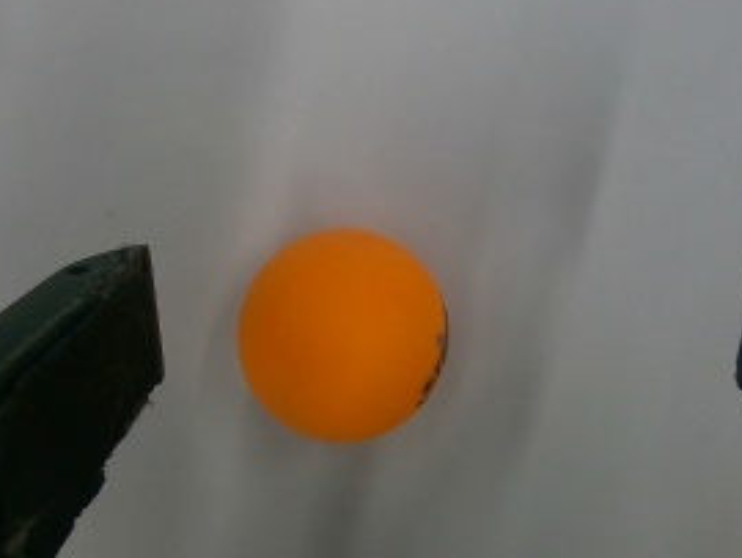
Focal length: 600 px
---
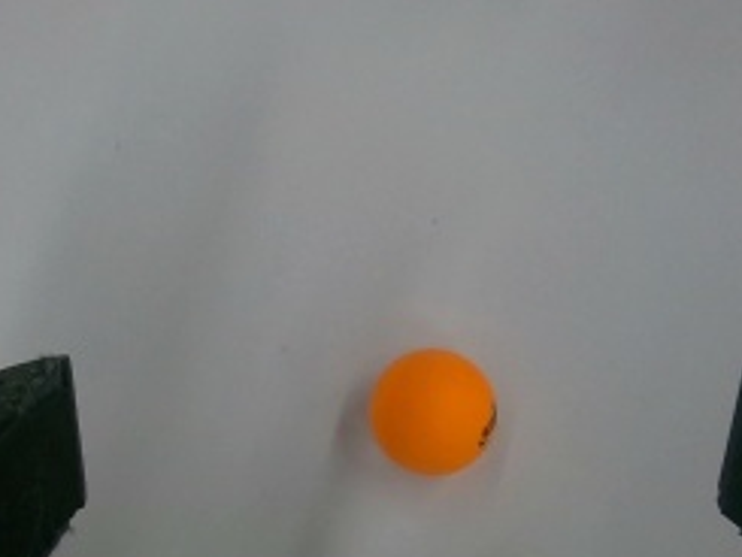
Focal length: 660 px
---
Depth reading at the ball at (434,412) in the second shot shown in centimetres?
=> 19.8 cm
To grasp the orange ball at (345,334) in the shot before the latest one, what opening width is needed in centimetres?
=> 3.8 cm
